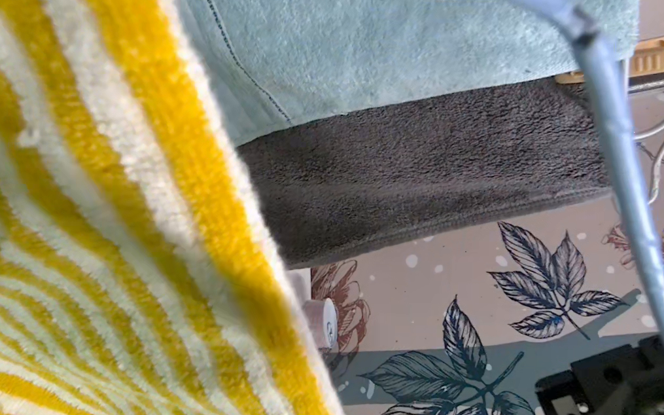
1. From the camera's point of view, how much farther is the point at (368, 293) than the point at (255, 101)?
60.2 cm
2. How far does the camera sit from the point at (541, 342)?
77.0 cm
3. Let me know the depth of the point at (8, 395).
16.9 cm
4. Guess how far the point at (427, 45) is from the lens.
24.5 cm
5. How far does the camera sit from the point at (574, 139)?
30.3 cm
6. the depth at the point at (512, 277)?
81.6 cm
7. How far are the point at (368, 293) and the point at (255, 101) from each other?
65.4 cm
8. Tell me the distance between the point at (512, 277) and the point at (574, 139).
55.7 cm
